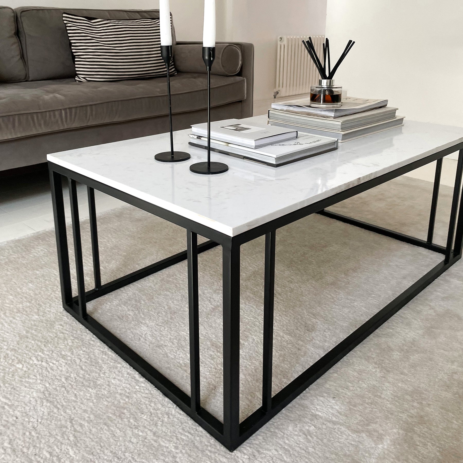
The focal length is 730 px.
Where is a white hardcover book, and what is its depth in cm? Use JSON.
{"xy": [273, 150], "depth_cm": 165.8}
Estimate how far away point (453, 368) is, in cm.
165.5
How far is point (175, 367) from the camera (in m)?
1.657
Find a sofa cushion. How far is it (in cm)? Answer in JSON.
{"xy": [56, 39], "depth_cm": 290.3}
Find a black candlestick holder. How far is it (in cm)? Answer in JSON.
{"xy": [208, 164], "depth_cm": 159.9}
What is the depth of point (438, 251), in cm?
216.6
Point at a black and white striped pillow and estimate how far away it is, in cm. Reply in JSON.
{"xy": [115, 48], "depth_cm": 295.9}
